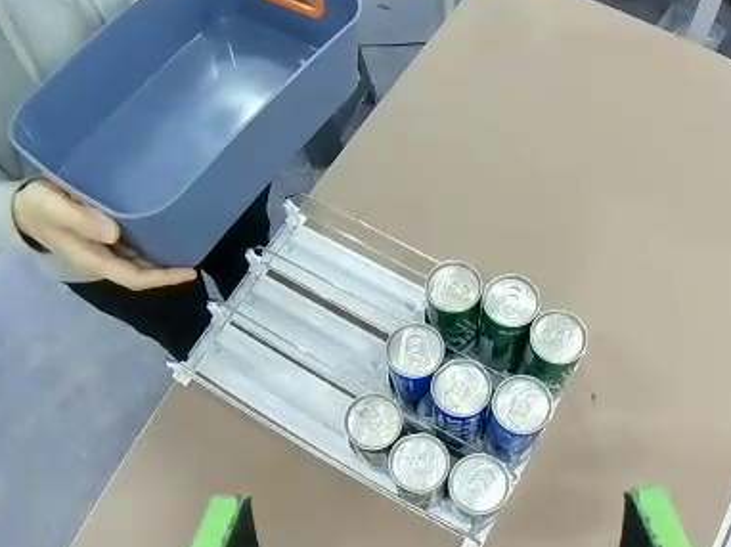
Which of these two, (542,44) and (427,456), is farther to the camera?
(542,44)

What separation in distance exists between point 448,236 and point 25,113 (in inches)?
18.99

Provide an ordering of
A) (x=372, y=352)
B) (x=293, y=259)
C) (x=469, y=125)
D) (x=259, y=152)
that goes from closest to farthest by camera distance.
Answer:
(x=259, y=152) → (x=372, y=352) → (x=293, y=259) → (x=469, y=125)

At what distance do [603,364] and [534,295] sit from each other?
0.566 feet

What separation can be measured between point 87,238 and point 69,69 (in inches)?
6.47

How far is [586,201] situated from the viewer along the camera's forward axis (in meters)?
0.802

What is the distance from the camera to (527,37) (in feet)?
3.049

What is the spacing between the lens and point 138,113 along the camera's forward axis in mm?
617

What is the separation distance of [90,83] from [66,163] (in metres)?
0.075

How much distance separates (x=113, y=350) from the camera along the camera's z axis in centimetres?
176.9

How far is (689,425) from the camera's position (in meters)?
0.670

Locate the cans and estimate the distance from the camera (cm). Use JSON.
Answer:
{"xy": [469, 391], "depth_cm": 57.1}

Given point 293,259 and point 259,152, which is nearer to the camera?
point 259,152

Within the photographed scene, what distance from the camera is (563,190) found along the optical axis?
0.812m

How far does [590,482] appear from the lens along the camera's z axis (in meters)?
0.659

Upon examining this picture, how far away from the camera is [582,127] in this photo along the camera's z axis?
0.851 m

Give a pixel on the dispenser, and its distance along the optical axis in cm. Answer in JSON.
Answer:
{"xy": [295, 316], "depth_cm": 76.8}

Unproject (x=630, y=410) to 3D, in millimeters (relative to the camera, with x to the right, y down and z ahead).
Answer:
(281, 146, 687)

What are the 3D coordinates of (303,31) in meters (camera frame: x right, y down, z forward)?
(-0.063, -0.231, 0.633)

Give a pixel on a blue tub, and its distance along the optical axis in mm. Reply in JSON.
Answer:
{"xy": [190, 96], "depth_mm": 637}
